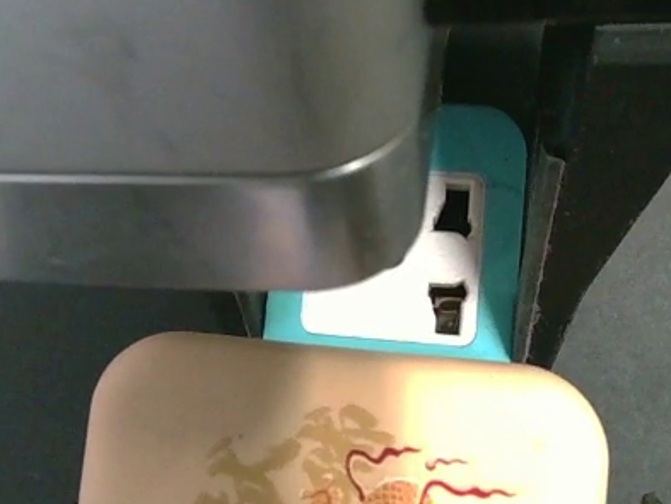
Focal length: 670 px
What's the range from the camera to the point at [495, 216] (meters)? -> 0.130
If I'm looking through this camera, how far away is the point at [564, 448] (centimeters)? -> 8.0
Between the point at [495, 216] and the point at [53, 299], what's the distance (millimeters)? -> 112
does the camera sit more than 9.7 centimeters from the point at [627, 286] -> yes
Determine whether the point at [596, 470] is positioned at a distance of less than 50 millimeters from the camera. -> no
